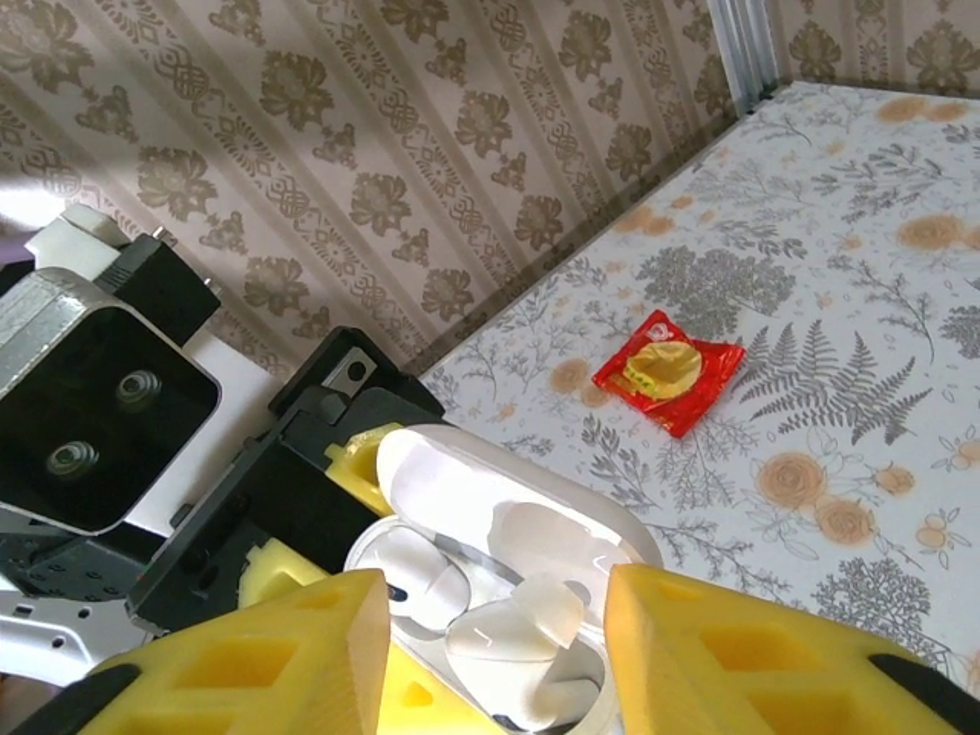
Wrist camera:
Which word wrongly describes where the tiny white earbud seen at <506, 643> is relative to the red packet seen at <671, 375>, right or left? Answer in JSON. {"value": "right"}
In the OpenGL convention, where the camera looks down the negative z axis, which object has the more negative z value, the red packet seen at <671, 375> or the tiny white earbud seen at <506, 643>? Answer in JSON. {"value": "the red packet"}
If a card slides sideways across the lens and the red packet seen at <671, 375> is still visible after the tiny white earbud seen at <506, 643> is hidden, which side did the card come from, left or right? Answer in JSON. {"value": "left"}
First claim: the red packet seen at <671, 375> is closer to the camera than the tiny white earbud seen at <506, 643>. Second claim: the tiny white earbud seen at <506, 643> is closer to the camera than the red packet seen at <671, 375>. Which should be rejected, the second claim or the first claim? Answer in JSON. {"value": "the first claim"}
